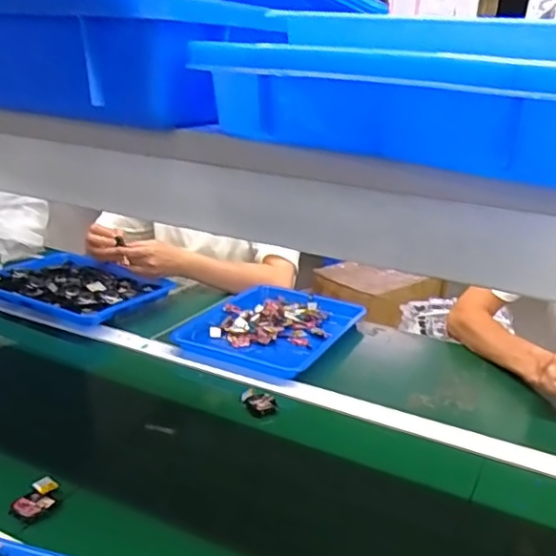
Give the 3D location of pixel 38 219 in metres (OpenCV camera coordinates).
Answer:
(-0.511, -0.117, 1.317)

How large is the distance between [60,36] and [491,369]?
2.709 ft

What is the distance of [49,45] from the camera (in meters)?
0.343

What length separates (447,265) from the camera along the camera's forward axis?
11.78 inches

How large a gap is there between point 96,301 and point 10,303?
173mm

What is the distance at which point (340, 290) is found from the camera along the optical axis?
241.9cm

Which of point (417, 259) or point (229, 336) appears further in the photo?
point (229, 336)

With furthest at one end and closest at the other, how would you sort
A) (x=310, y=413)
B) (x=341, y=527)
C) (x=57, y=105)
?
(x=341, y=527), (x=310, y=413), (x=57, y=105)

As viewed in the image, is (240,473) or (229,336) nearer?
(229,336)

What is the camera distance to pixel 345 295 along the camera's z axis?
2.368 metres

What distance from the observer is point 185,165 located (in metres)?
0.351

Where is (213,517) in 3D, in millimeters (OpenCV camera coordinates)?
(-139, 514, 1211)

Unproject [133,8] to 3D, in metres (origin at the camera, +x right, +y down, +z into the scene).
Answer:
(-0.068, -0.127, 0.307)

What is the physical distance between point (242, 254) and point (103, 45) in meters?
1.007

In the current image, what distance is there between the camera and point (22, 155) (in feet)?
1.384

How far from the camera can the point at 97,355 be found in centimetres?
110.2

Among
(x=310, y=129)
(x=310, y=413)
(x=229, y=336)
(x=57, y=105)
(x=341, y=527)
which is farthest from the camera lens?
(x=341, y=527)

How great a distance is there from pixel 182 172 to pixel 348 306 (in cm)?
76.1

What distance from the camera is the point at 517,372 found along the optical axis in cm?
89.7

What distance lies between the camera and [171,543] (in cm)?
68.5

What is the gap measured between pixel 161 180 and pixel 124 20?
8.6cm

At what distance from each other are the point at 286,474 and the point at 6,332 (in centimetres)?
64.4

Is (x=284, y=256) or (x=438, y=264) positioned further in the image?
(x=284, y=256)
